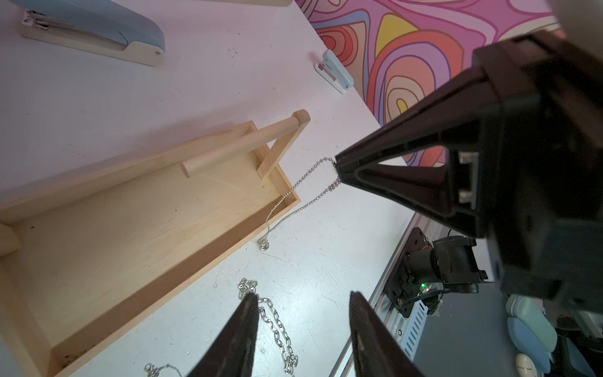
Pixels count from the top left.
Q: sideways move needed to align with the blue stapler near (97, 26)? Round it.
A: Left by 26 cm.
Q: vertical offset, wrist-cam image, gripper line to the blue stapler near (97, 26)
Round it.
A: Up by 14 cm.
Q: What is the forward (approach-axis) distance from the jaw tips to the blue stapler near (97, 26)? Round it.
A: 27 cm.
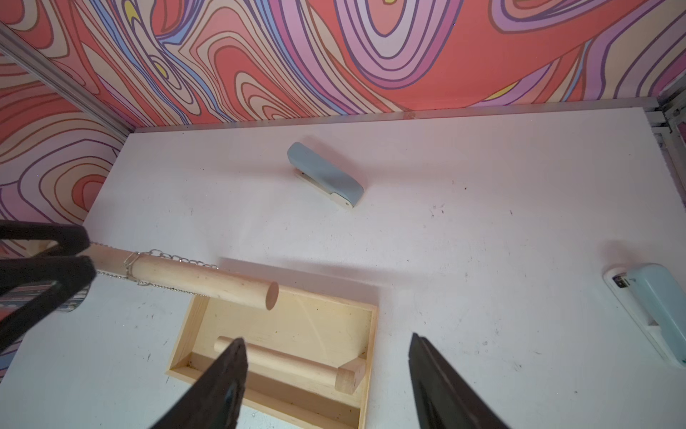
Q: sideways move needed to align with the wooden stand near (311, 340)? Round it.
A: Left by 3 cm.
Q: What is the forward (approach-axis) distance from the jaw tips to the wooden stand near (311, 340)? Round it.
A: 19 cm.
